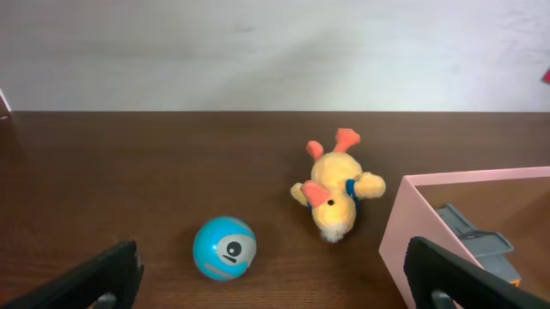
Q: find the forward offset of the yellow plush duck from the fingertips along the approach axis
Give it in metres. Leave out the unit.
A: 0.208
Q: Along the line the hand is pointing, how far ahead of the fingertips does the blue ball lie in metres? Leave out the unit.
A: 0.110
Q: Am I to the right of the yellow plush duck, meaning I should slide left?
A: No
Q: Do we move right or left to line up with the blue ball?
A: left
